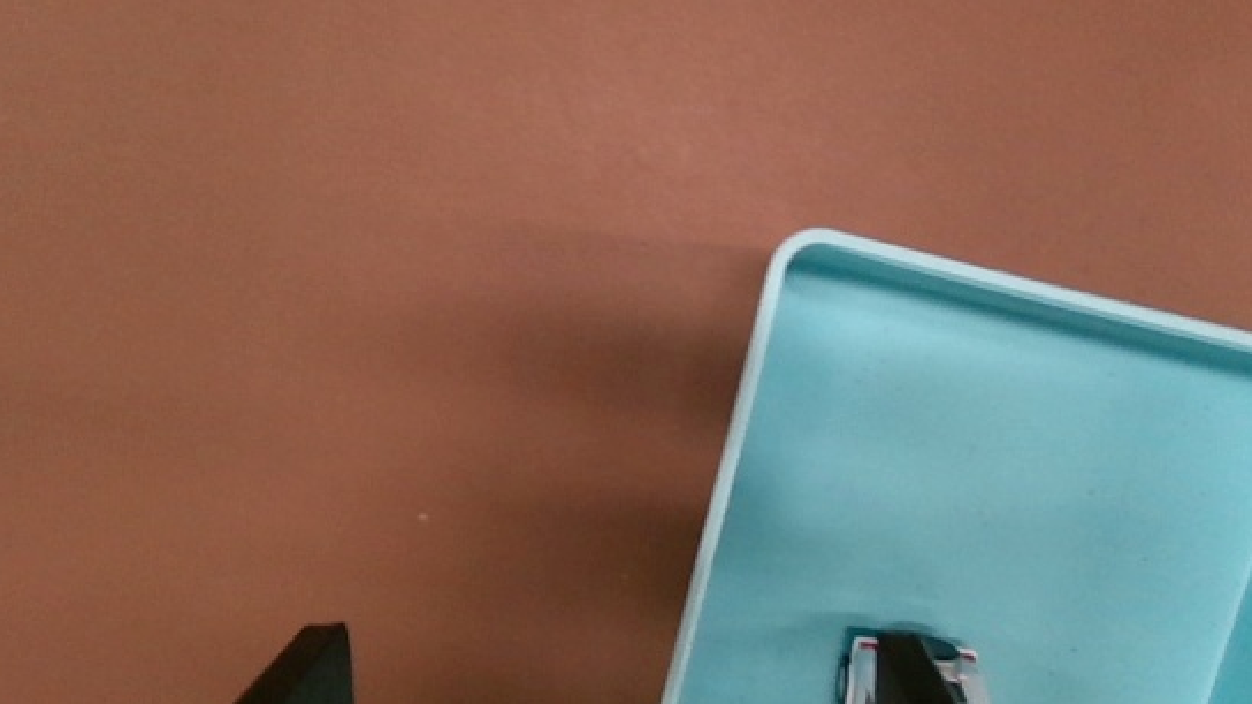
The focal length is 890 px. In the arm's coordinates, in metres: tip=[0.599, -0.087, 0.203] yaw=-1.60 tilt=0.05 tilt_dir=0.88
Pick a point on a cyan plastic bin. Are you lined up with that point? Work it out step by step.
Cyan plastic bin: pixel (1147, 504)
Spot straight below the gripper: (668, 431)
Error right in the picture: about 0.197 m
Error up in the picture: about -0.031 m
Picture right, in the arm's axes = (cos(yaw), sin(yaw)) = (cos(-1.60), sin(-1.60)) = (-0.029, -1.000)
Picture up, in the arm's axes = (-sin(yaw), cos(yaw)) = (1.000, -0.029)
Move = error right * picture right + error up * picture up = 0.197 * (-0.029, -1.000) + (-0.031) * (1.000, -0.029) = (-0.037, -0.196) m
Goal = tip + move = (0.599, -0.087) + (-0.037, -0.196) = (0.562, -0.283) m
Length of the move = sqrt((-0.037)^2 + (-0.196)^2) = 0.199 m
Lined up (within 0.02 m)? 0.199 >= 0.02, so no
